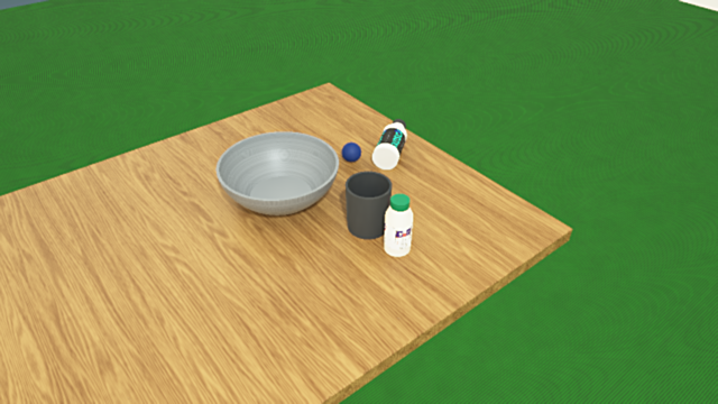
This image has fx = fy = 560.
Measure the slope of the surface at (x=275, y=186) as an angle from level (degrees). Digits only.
0
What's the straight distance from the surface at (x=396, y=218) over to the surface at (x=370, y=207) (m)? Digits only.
0.051
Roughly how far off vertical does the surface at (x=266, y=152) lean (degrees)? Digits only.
33
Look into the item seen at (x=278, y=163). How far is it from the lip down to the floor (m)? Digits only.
0.067
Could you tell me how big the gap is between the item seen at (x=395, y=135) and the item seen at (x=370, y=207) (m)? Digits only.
0.135
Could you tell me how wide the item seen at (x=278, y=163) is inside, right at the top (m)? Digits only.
0.203
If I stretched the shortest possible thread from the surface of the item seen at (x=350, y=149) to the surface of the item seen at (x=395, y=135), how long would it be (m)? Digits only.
0.025
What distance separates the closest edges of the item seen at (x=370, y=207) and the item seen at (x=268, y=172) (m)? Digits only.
0.033
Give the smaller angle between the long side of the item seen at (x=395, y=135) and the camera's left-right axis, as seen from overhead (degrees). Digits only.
75
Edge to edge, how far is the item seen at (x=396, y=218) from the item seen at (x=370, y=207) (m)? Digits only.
0.013
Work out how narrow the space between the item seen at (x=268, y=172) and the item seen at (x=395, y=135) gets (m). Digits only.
0.094
